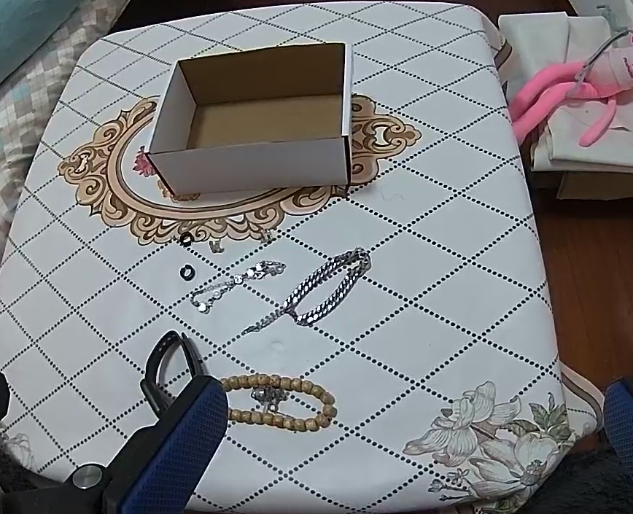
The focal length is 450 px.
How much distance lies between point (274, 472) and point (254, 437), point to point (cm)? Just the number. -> 3.0
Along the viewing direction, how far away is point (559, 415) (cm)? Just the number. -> 29.6
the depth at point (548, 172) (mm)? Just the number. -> 707
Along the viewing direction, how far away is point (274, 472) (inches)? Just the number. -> 12.2
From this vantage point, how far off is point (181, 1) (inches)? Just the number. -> 49.2
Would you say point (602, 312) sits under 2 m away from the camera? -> Yes.
